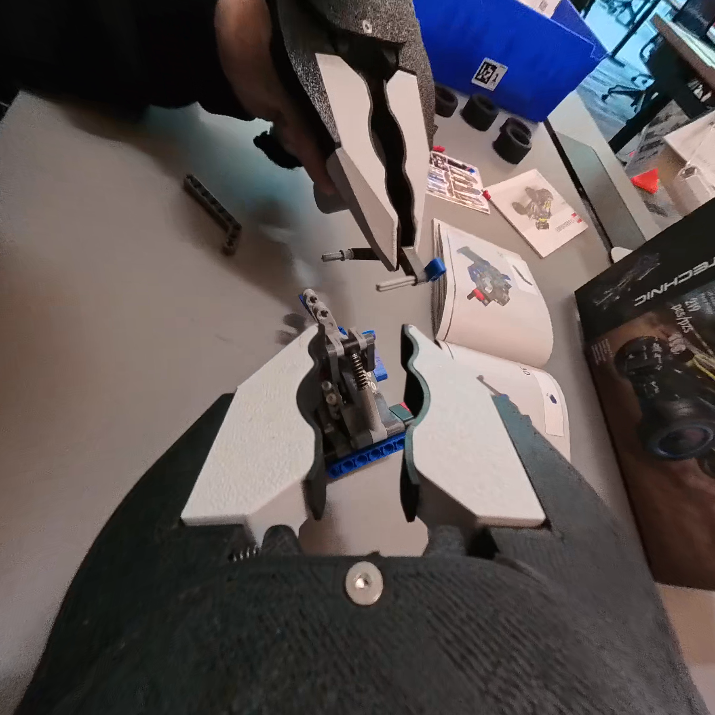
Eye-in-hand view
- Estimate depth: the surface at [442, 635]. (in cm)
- roughly 4.4 cm
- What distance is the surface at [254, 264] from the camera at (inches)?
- roughly 8.8 in
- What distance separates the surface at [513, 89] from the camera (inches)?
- roughly 18.3 in
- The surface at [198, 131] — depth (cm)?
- roughly 25.5 cm
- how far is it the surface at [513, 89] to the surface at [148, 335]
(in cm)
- roughly 58.1 cm
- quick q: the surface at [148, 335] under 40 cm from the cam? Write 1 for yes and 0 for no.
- 1
